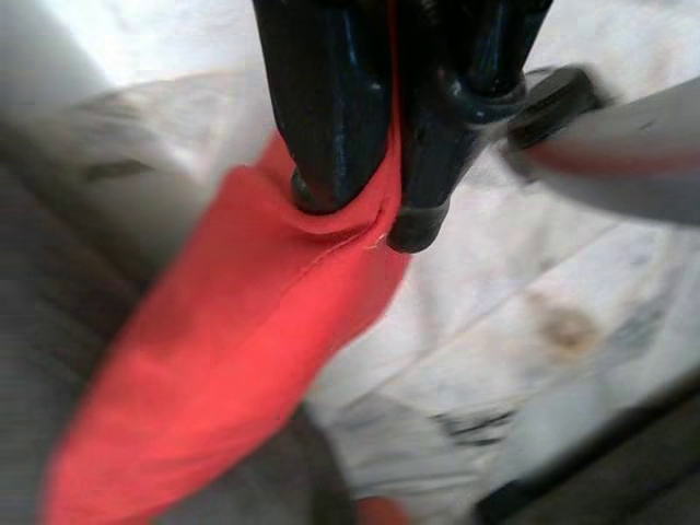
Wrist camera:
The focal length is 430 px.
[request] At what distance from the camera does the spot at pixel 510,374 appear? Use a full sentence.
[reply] In this image, the depth of the spot at pixel 510,374 is roughly 93.1 centimetres.
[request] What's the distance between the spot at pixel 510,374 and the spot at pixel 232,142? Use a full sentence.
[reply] The 3D distance between the spot at pixel 510,374 and the spot at pixel 232,142 comes to 72.9 centimetres.
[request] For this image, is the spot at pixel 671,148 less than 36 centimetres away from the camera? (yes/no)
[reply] yes
